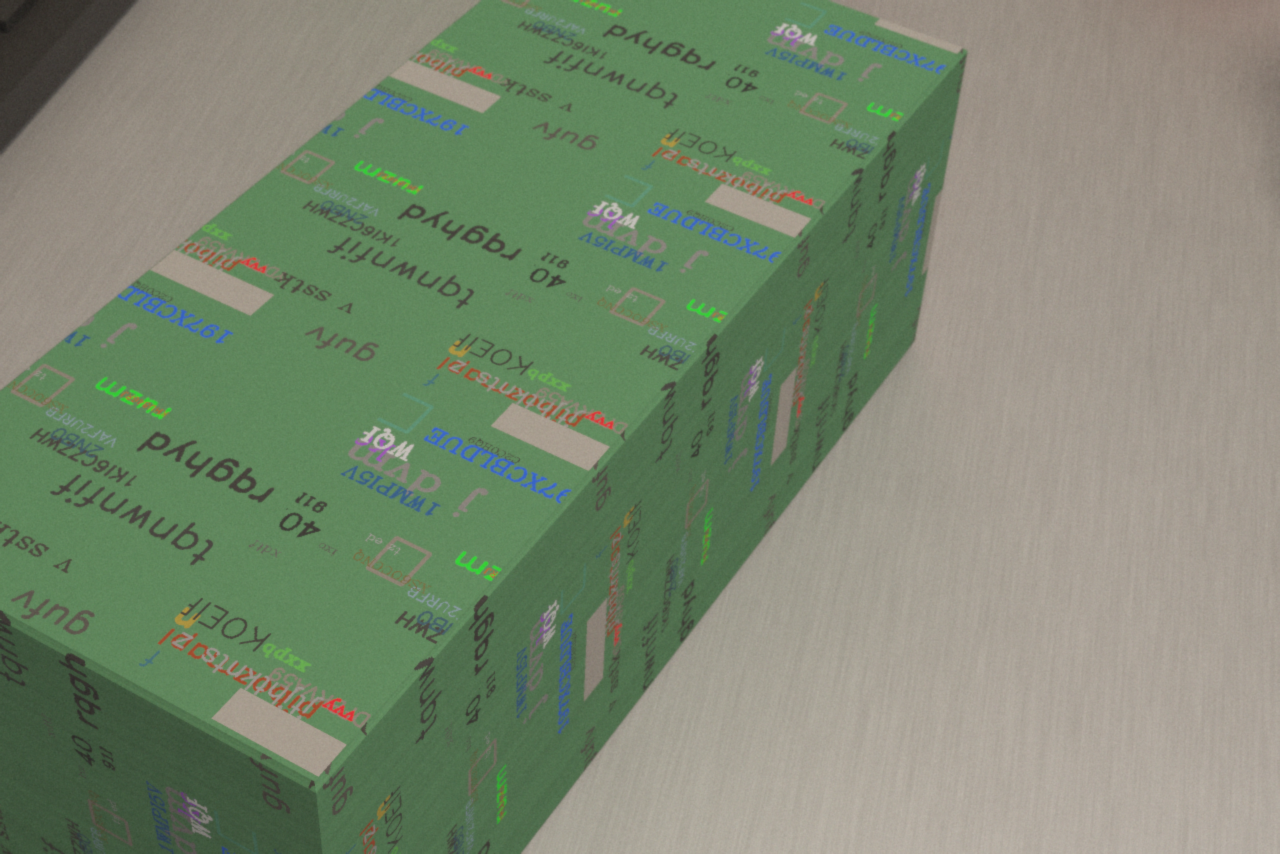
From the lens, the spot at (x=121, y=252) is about 419 millimeters away.
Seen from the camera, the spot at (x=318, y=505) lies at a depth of 278 millimeters.
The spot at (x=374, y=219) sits 321 millimeters from the camera.
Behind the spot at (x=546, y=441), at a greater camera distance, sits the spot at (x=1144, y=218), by 154 millimeters.
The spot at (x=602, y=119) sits 343 millimeters from the camera.
